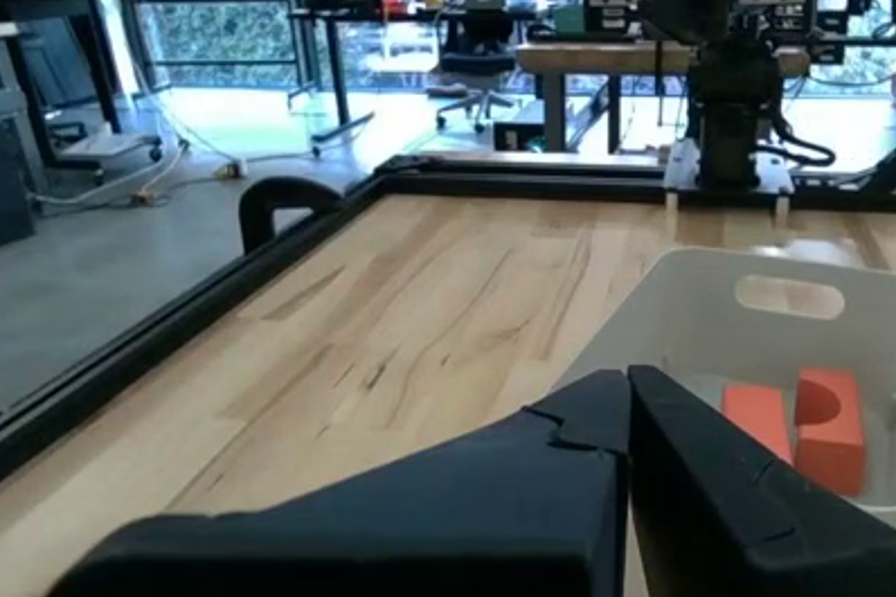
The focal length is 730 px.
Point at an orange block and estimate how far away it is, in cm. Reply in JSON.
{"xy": [829, 402], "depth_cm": 36.3}
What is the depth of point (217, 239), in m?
3.031
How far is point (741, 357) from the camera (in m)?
0.421
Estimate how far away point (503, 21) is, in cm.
385.7
